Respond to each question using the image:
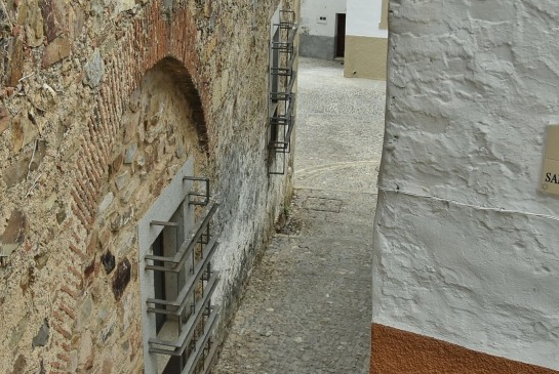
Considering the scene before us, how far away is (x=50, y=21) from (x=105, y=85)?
1.97 feet

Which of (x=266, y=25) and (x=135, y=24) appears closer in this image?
(x=135, y=24)

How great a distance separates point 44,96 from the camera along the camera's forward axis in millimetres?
3245

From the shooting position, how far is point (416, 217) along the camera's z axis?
11.9 ft

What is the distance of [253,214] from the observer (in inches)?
319

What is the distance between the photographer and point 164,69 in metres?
4.91

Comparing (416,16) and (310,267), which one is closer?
(416,16)

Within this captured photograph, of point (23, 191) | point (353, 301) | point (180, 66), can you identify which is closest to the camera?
point (23, 191)

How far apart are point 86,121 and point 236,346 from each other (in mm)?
3777

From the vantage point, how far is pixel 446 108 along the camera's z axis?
11.2 feet

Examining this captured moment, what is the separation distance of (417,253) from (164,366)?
250 cm

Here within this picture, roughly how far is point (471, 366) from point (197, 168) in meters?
2.71

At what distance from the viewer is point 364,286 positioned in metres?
8.19

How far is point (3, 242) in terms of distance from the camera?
10.0ft

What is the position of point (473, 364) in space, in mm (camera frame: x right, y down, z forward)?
(839, 769, 3739)

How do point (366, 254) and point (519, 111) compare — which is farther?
point (366, 254)

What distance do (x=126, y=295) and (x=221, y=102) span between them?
6.66 ft

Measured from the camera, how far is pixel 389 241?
3695 millimetres

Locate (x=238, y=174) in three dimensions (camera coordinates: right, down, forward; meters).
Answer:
(-0.35, -0.11, 7.19)

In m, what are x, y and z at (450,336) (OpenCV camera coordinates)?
(0.74, 0.65, 3.73)

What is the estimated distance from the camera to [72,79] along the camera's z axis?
348cm

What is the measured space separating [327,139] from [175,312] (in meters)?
8.93

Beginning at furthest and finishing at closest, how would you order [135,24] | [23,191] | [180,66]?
1. [180,66]
2. [135,24]
3. [23,191]
